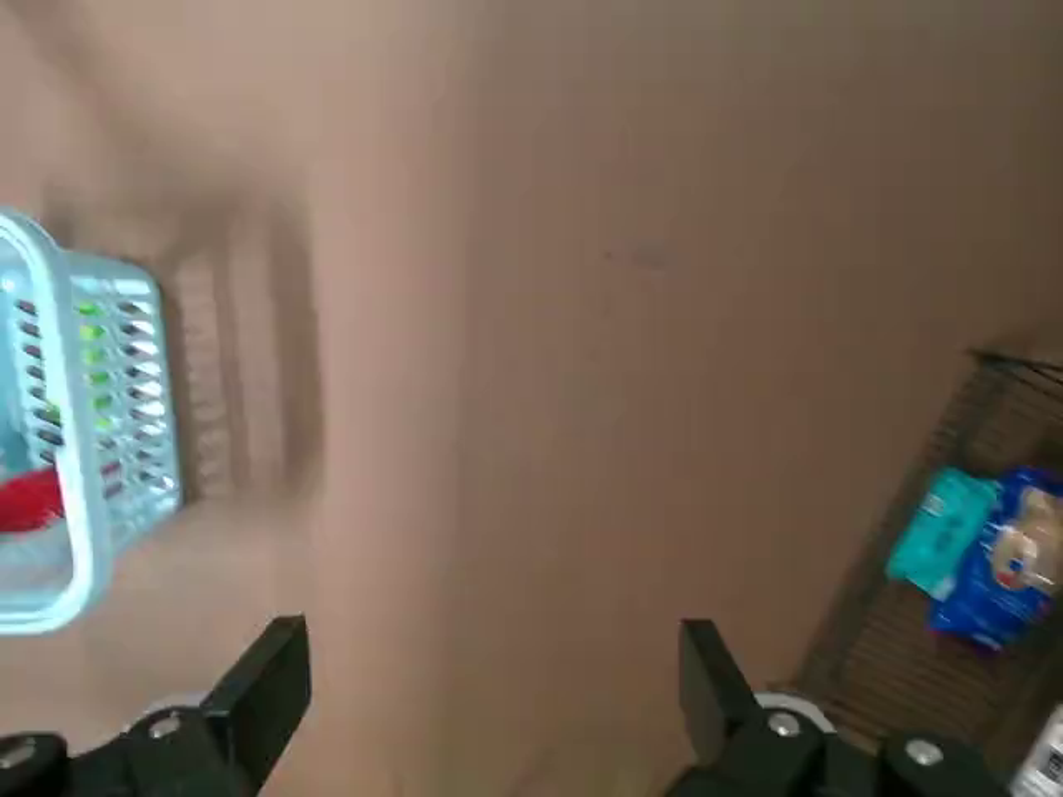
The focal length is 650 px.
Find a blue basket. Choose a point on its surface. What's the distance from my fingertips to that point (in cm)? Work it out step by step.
Where the fingertips would meet: at (498, 626), depth: about 15.6 cm
Blue basket: at (87, 407), depth: about 47.7 cm
Ahead = object depth - fingertip depth = 47.7 - 15.6 = 32.1 cm
Right of the fingertips: about -32.5 cm
Down from the fingertips: about -5.0 cm
Total distance = sqrt(ahead^2 + right^2 + down^2) = sqrt(32.1^2 + (-32.5)^2 + (-5.0)^2) = 46.0 cm
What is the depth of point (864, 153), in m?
0.588
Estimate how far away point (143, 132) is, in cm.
61.0
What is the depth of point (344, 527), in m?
0.664
